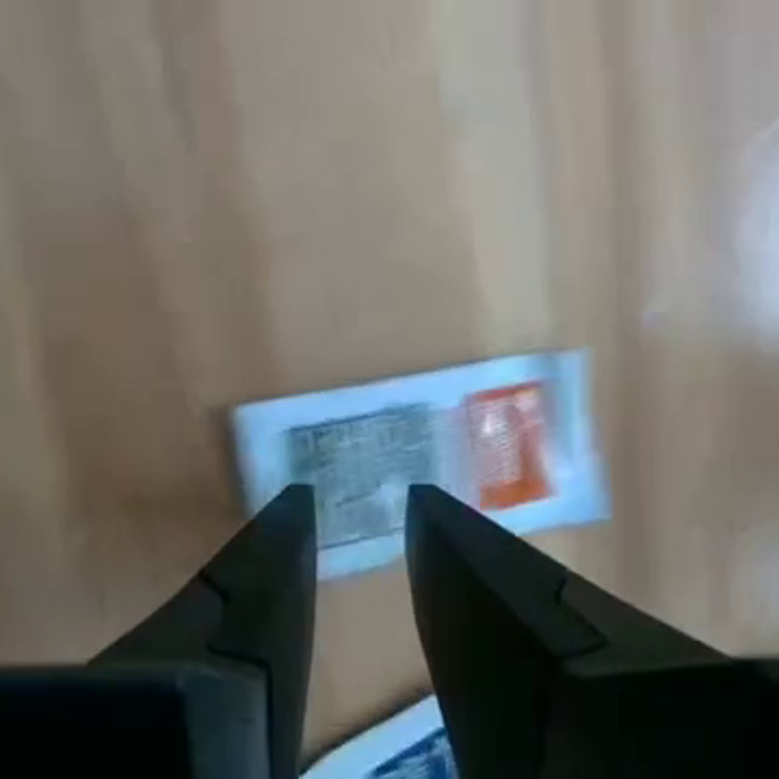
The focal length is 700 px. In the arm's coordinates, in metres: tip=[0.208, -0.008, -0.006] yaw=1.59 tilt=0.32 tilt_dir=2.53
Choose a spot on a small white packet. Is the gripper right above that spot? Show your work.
Small white packet: at (474, 429)
Where the gripper would land: (358, 495)
Offset right in the picture: about 0.020 m
Offset up in the picture: about 0.011 m
Picture right, in the arm's axes = (cos(yaw), sin(yaw)) = (cos(1.59), sin(1.59)) = (-0.019, 1.000)
Picture up, in the arm's axes = (-sin(yaw), cos(yaw)) = (-1.000, -0.019)
Move = offset right * picture right + offset up * picture up = 0.020 * (-0.019, 1.000) + 0.011 * (-1.000, -0.019) = (-0.011, 0.020) m
Goal = tip + move = (0.208, -0.008) + (-0.011, 0.020) = (0.197, 0.012) m
Distance to move = sqrt((-0.011)^2 + 0.020^2) = 0.023 m
Lined up (within 0.02 m)? 0.023 >= 0.02, so no
